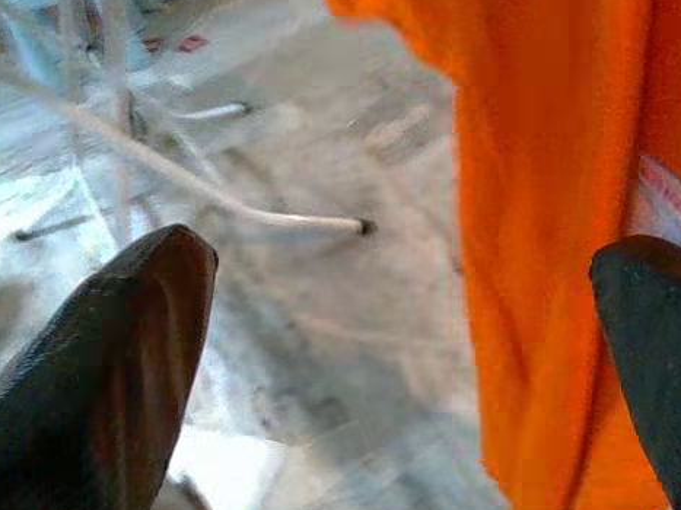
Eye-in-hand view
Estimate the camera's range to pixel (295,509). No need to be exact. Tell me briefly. Depth: 81 cm.
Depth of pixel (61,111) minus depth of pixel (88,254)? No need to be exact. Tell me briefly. Approximately -46 cm.
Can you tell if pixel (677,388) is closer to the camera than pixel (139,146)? Yes.
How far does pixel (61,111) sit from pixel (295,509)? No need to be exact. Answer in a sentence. The distance is about 61 cm.
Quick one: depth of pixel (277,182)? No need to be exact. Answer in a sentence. Pixel (277,182) sits about 125 cm away.
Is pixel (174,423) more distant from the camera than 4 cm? Yes.
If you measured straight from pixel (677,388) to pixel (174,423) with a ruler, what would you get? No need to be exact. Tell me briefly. Around 7 cm.
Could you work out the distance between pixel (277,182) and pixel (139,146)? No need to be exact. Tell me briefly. roughly 41 cm
